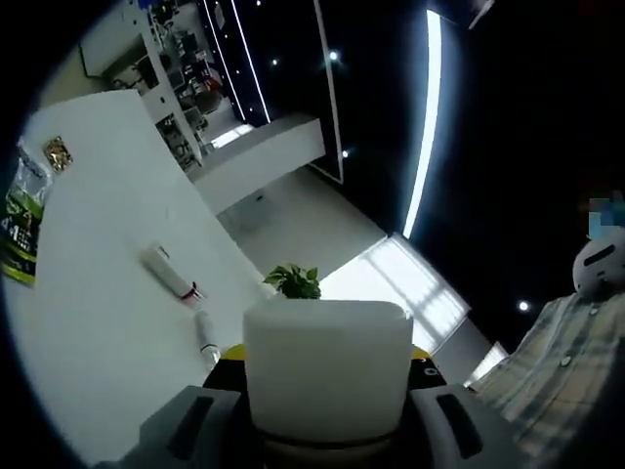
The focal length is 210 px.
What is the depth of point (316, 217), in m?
3.349
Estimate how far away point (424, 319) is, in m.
2.335
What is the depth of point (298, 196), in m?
3.628
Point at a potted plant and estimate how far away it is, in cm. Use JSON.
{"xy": [296, 282], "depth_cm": 119.1}
